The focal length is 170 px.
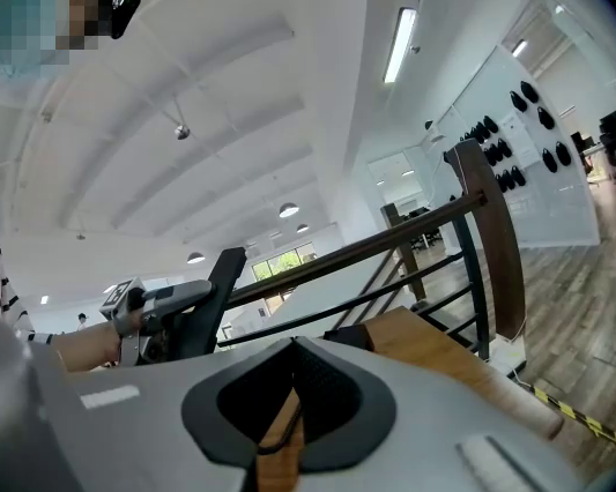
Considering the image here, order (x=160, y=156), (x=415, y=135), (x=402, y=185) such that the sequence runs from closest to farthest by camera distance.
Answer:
(x=160, y=156), (x=415, y=135), (x=402, y=185)

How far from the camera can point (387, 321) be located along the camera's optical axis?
600mm

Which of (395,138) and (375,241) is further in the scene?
(395,138)

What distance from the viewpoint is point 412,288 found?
214.8cm

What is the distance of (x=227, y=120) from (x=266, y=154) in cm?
141.1

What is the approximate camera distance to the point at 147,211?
3.766 m

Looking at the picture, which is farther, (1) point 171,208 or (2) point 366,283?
(1) point 171,208

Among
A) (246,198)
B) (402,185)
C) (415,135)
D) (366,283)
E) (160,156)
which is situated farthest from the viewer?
(246,198)

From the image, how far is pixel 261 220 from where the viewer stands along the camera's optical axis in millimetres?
6469

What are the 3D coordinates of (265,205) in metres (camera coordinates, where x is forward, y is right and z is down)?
(6.192, -1.548, -1.511)

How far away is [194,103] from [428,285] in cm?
498.3

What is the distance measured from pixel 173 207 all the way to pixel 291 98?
4.226 m

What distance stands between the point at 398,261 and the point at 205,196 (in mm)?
5066

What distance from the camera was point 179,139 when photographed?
176.8 cm

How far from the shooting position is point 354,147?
96.37 inches

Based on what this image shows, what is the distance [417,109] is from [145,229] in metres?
7.791

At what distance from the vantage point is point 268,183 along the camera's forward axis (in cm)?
516.4

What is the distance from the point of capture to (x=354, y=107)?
1.604 metres

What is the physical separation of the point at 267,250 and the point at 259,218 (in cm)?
122.4

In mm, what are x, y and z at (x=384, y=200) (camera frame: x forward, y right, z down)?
(3469, 1585, -950)

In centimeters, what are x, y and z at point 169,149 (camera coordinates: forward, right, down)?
(263.7, -270.4, -196.7)

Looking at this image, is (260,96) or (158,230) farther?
(158,230)

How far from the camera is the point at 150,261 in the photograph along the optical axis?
443.8 cm
